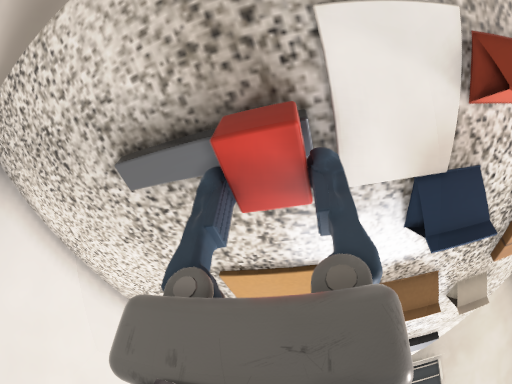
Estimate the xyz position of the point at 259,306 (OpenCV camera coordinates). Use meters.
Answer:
(0.001, 0.025, 0.047)

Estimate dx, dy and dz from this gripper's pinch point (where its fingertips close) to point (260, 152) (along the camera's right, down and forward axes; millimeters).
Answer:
(-6, -9, -20)

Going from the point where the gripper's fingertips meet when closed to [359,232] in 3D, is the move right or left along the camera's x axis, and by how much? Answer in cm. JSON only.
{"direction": "right", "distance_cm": 2.7}

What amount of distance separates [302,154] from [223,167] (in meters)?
0.037

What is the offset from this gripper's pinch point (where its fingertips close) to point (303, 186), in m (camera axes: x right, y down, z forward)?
(0.015, 0.006, -0.010)

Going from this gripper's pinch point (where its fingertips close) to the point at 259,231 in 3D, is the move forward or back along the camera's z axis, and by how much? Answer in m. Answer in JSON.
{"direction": "forward", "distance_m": 0.081}

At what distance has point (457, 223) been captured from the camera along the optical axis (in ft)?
0.430

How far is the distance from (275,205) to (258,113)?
0.048m

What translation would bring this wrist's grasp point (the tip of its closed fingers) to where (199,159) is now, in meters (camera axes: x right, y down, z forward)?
(-0.043, -0.012, 0.020)

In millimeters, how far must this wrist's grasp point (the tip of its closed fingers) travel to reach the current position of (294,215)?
73

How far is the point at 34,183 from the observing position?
0.658 ft

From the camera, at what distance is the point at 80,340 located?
0.263 m

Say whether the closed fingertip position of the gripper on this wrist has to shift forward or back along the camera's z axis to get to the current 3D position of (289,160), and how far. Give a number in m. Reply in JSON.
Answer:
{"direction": "back", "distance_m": 0.019}

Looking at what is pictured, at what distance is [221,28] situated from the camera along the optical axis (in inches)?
4.00

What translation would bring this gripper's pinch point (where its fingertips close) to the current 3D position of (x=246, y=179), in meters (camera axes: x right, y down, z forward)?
(-0.012, 0.002, -0.009)

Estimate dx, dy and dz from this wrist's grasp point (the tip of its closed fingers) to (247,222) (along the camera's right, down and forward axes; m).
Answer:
(-0.015, 0.034, 0.075)

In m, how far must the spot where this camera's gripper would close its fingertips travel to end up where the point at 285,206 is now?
0.018

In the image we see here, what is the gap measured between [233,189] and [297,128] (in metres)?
0.045

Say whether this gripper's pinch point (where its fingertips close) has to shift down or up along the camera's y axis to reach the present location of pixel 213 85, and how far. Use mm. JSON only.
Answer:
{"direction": "up", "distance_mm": 52}

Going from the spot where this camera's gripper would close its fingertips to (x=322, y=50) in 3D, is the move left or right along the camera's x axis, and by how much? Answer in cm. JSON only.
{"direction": "right", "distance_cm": 2.7}
